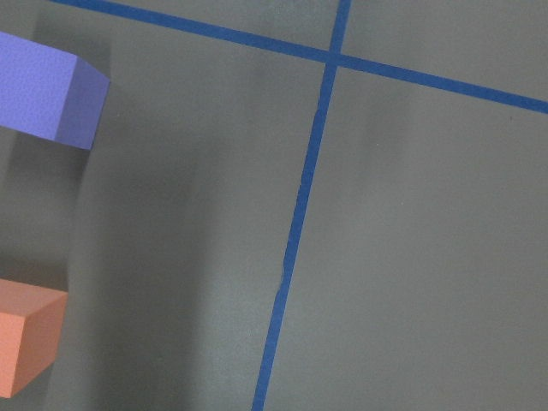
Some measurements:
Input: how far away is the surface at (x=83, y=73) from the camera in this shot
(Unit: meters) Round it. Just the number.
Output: 0.28
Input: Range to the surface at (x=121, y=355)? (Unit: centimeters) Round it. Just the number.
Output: 34
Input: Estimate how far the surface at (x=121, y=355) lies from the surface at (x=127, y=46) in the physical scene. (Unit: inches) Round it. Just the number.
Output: 10
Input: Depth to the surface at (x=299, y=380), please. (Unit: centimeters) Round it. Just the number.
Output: 35
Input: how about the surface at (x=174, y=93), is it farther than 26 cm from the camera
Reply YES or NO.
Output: YES
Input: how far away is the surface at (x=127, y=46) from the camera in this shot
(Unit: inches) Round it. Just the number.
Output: 13
